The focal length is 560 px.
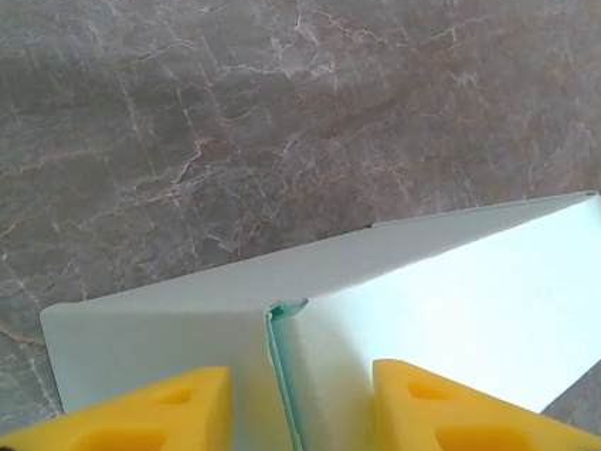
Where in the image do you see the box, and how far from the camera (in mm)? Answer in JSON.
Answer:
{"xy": [465, 298], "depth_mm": 121}

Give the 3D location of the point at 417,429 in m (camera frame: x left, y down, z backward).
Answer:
(-0.014, 0.025, -0.071)

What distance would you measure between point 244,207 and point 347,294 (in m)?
0.123

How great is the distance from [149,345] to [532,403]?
8.7 cm

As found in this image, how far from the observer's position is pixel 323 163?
24.8 centimetres

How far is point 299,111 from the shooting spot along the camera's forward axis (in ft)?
0.793

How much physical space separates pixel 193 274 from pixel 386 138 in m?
0.135

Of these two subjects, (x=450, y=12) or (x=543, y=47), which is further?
(x=543, y=47)

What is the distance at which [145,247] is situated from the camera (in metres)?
0.185

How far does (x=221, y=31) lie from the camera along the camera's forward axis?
0.217m

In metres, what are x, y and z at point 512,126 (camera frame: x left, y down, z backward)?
(-0.145, -0.068, -0.381)

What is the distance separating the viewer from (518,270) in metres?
0.138

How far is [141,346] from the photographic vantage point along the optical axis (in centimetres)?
11.9

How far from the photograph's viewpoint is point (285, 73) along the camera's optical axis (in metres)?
0.238

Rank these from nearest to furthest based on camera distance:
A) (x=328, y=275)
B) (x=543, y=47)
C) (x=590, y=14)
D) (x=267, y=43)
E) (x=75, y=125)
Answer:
1. (x=328, y=275)
2. (x=75, y=125)
3. (x=267, y=43)
4. (x=543, y=47)
5. (x=590, y=14)

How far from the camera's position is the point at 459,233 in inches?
5.93

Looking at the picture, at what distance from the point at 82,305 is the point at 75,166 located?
1.77 inches

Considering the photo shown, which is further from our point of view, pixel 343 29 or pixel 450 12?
pixel 450 12
